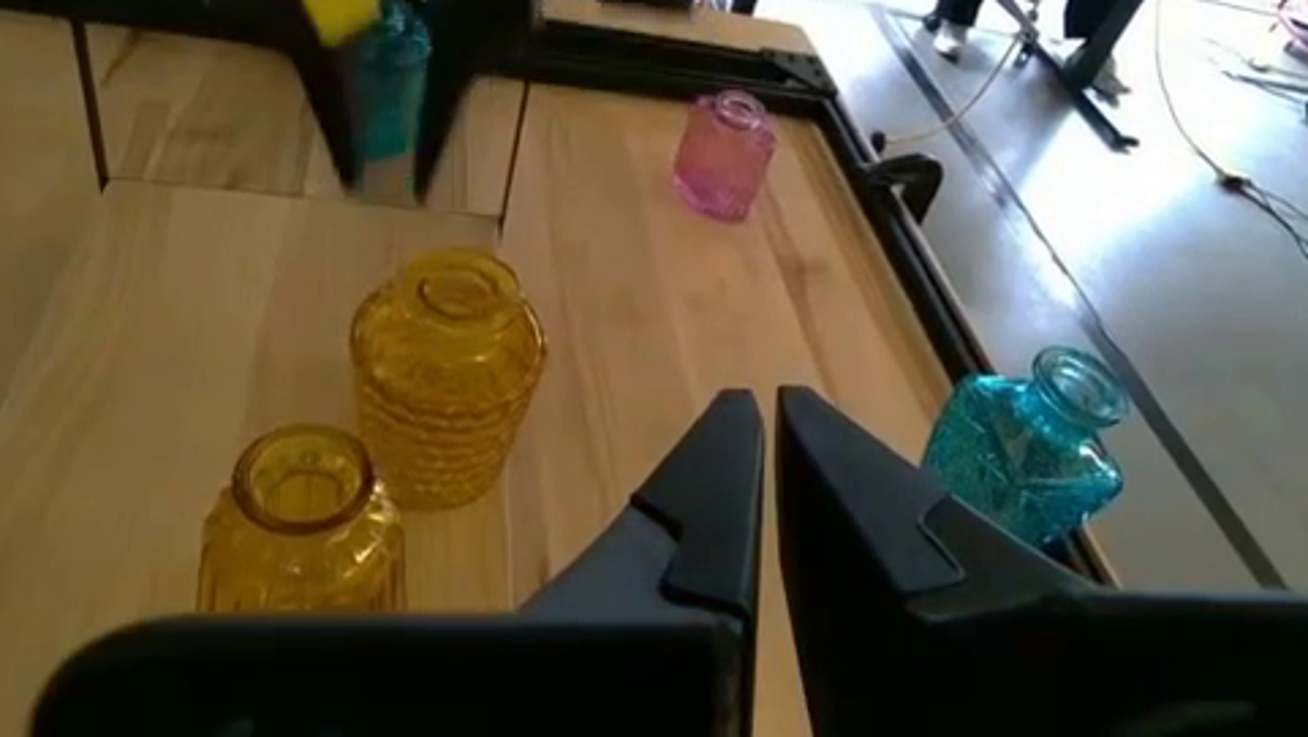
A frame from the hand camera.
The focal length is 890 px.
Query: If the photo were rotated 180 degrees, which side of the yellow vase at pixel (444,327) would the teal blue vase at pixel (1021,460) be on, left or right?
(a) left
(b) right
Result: (a) left
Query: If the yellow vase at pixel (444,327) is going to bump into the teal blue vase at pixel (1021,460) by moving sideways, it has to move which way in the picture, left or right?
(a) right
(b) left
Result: (a) right
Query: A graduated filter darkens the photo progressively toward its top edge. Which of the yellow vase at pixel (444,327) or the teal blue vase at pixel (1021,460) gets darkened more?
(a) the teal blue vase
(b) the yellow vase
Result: (b) the yellow vase
